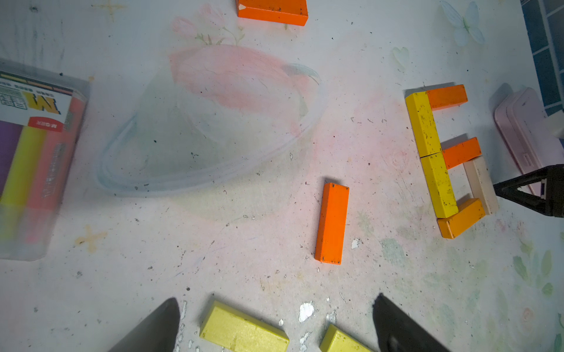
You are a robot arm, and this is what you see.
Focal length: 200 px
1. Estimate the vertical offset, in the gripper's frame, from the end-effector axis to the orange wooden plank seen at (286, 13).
In the eye-in-hand camera, the up/down gap between the gripper's aim and the orange wooden plank seen at (286, 13) is 15.6 cm up.
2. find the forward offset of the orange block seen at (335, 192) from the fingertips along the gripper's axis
The forward distance from the fingertips along the gripper's pointing direction to the orange block seen at (335, 192) is 14.8 cm.
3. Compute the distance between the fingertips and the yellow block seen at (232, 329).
The distance from the fingertips to the yellow block seen at (232, 329) is 13.5 cm.
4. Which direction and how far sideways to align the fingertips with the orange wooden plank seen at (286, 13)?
The arm's lateral step to align the jaws with the orange wooden plank seen at (286, 13) is 1.3 cm to the right.
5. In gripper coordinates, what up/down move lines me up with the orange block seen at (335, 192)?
The up/down offset of the orange block seen at (335, 192) from the tool axis, in the gripper's own frame, is 2.6 cm down.
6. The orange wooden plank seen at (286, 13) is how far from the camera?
The range from the camera to the orange wooden plank seen at (286, 13) is 24.3 cm.
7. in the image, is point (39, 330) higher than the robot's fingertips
No.
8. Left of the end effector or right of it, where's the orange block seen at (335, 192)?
The side of the gripper that the orange block seen at (335, 192) is on is the right.
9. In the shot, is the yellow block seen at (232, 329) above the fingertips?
No.
